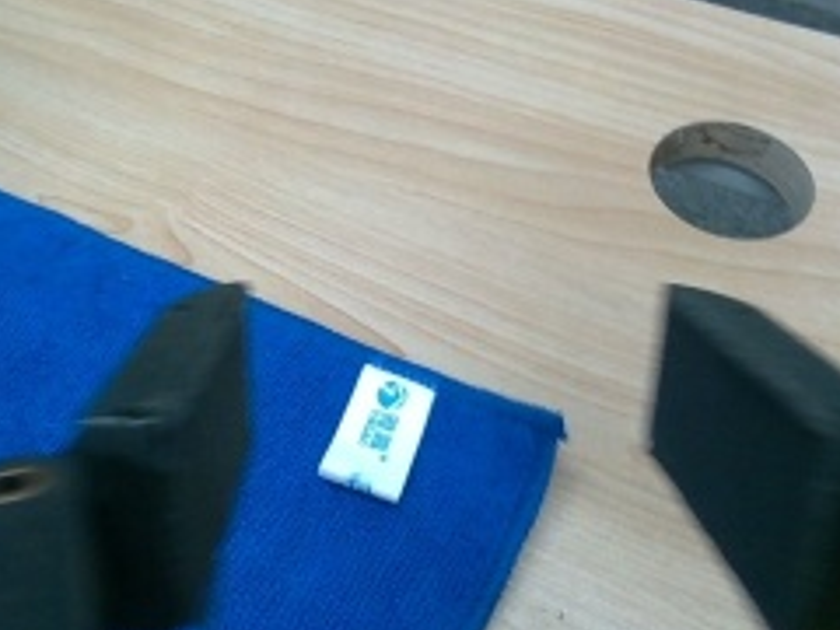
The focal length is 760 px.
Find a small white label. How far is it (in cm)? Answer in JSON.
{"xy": [386, 418], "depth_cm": 19.5}
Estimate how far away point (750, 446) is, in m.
0.078
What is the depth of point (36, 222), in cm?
24.1
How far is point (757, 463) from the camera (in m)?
0.077
